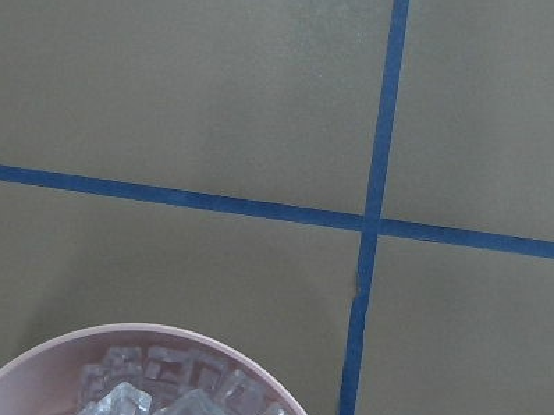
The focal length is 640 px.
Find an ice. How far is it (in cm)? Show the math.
Pixel: (242, 394)
Edge pixels: (224, 381), (257, 414)
Apparent size = √((257 − 224)² + (414 − 381)²) = 47 px
Actual size ≈ 2.3 cm
Distance from the camera = focal length × actual size / apparent size = 640 × 2.3 / 47 = 31.3 cm
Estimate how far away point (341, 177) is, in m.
0.400
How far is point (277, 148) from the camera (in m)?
0.404
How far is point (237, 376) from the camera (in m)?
0.325
